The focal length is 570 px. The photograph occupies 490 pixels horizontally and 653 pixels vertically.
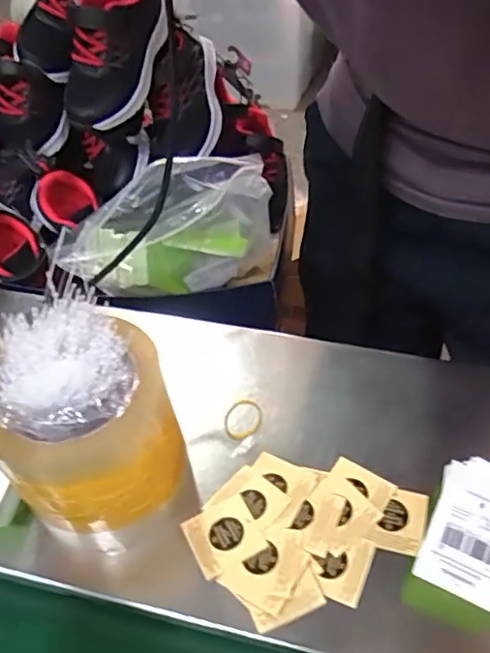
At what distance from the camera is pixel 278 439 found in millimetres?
411

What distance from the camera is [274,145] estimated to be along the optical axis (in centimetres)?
69.8

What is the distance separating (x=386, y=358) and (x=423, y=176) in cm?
14.3

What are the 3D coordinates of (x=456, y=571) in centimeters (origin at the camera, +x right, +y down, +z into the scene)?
(12.3, 14.2, 31.5)

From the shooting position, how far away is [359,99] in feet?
1.507

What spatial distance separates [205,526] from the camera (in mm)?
368

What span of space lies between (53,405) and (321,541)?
0.186 metres

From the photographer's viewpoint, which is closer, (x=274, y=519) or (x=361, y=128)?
(x=274, y=519)

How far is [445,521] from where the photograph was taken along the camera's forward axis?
33.2 centimetres

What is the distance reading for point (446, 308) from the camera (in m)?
0.526

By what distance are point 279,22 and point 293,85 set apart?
0.223m

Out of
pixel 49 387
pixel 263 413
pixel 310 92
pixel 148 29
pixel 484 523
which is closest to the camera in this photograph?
pixel 49 387

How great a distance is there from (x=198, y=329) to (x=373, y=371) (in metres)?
0.142

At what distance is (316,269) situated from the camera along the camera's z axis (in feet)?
2.038

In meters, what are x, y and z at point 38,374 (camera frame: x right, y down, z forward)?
(-0.105, 0.025, 0.292)

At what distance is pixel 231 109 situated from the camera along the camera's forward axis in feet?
2.154

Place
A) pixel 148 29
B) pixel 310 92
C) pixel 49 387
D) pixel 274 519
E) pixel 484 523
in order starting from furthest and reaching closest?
pixel 310 92 → pixel 148 29 → pixel 274 519 → pixel 484 523 → pixel 49 387

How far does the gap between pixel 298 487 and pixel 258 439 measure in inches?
1.92

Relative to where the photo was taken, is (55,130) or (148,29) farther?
(55,130)

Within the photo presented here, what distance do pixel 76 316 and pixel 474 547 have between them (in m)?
0.267

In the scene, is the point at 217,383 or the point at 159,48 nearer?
the point at 217,383

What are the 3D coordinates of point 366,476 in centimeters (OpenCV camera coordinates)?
(8.4, 10.4, 38.5)

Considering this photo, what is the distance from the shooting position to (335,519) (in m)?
0.363
